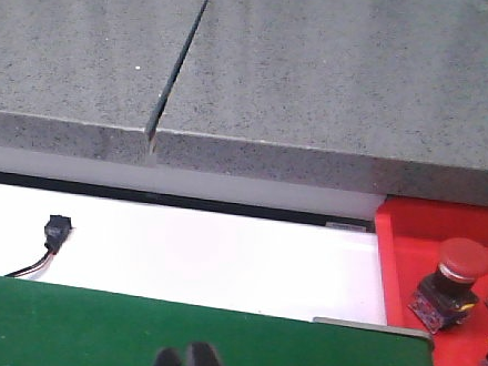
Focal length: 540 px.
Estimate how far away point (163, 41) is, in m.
0.607
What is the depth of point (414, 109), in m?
0.514
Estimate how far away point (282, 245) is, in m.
0.517
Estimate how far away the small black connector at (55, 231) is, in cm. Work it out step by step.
True size ≈ 3.5 cm
Edges: (47, 247), (64, 216)
Apparent size = √((64 − 47)² + (247 − 216)²) = 35 px
Depth = focal length × true size / apparent size = 540 × 3.5 / 35 = 54.0 cm
